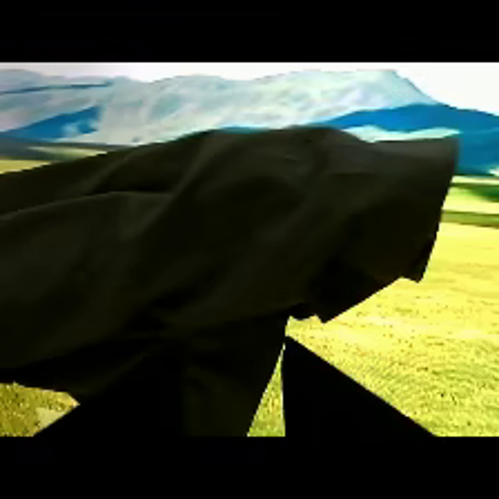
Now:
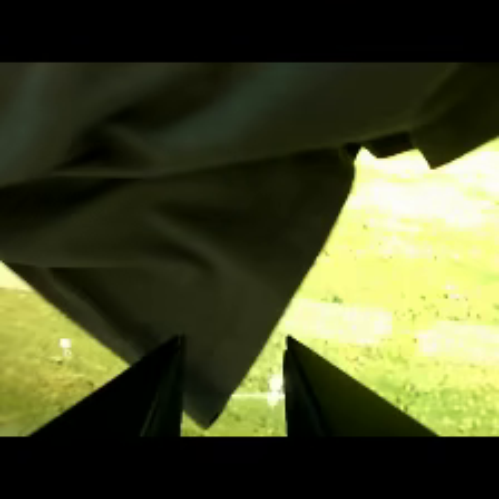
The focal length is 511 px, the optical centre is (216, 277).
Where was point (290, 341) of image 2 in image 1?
on the gripper
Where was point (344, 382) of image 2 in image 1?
on the gripper
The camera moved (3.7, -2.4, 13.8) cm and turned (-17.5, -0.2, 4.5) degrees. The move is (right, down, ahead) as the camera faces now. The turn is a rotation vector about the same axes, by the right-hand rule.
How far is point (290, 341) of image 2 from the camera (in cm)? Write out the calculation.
In image 1: it moves with the camera, so can't triangulate
Depth ≈ 16.1 cm
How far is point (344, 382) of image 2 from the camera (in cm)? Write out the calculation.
In image 1: it moves with the camera, so can't triangulate
Depth ≈ 12.9 cm
